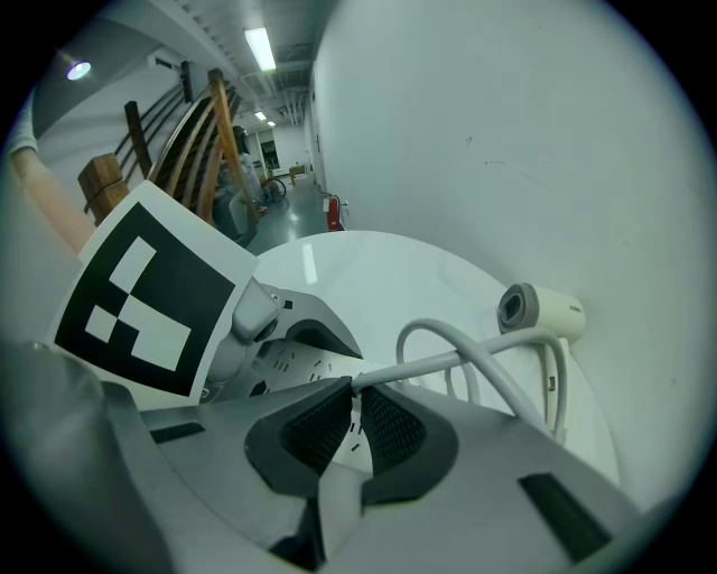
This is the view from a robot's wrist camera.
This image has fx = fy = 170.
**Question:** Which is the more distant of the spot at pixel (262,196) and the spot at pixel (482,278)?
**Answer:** spot at pixel (262,196)

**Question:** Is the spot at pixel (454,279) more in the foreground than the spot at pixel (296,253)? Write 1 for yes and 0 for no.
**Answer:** 1

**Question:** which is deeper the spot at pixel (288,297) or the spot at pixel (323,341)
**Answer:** spot at pixel (323,341)

